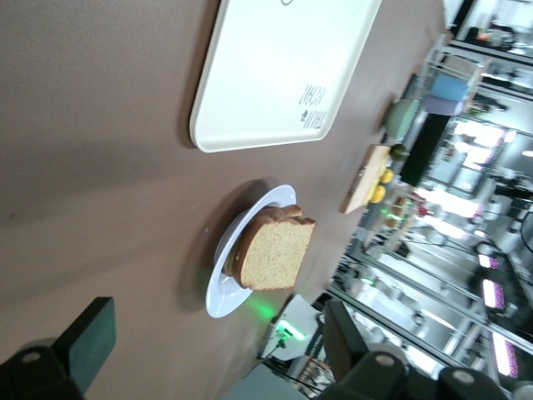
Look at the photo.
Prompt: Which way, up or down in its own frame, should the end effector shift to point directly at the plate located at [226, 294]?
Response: down

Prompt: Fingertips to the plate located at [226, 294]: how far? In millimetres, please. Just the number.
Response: 370

